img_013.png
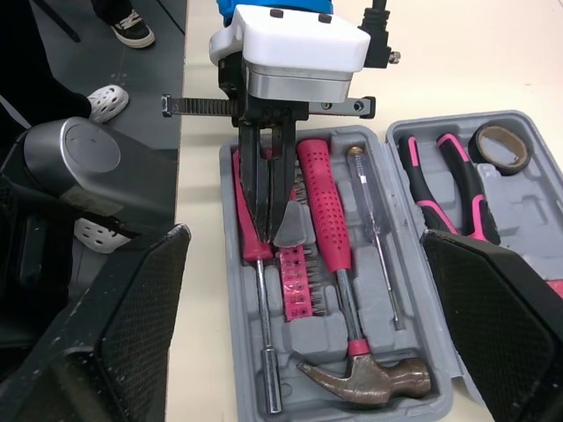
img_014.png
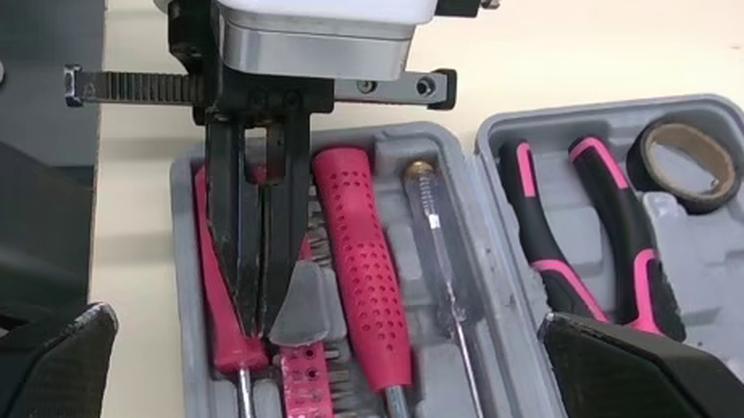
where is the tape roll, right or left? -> right
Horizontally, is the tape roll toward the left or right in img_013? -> right
